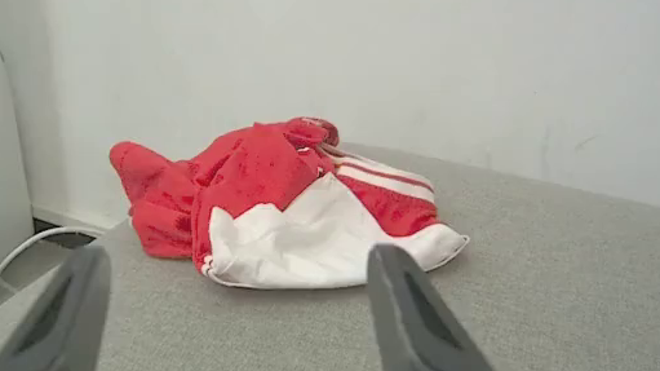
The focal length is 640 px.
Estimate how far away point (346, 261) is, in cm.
39.1
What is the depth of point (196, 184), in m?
0.453
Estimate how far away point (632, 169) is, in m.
0.677
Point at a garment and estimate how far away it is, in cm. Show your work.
Location: (279, 206)
Opposite edges: (134, 228), (430, 187)
Apparent span = sqrt((430 - 134)^2 + (228 - 187)^2) = 299 px
True span ≈ 21.2 cm
Distance from the camera = focal length * true span / apparent span = 640 * 21.2 / 299 = 45.4 cm
